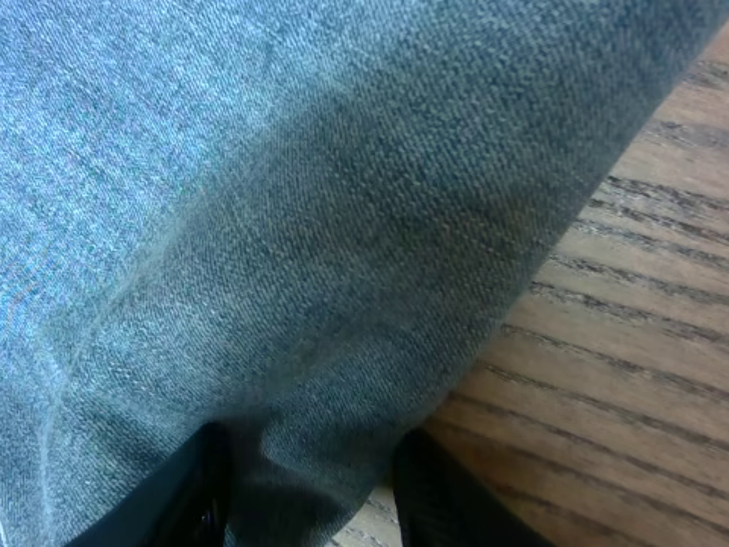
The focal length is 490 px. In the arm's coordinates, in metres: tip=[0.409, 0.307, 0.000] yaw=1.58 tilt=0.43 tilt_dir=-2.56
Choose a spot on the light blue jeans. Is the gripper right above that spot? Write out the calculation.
Light blue jeans: pixel (204, 210)
Going straight down, the gripper lands at: (312, 445)
Offset right in the picture ≈ -0.024 m
Offset up in the picture ≈ 0.046 m
Picture right, in the arm's axes = (cos(yaw), sin(yaw)) = (cos(1.58), sin(1.58)) = (-0.009, 1.000)
Picture up, in the arm's axes = (-sin(yaw), cos(yaw)) = (-1.000, -0.009)
Move = offset right × picture right + offset up × picture up = -0.024 × (-0.009, 1.000) + 0.046 × (-1.000, -0.009) = (-0.046, -0.024) m
Target = tip + move = (0.409, 0.307) + (-0.046, -0.024) = (0.363, 0.283) m
Distance to move = √((-0.046)² + (-0.024)²) = 0.052 m
Lined up (within 0.02 m)? 0.052 ≥ 0.02, so no
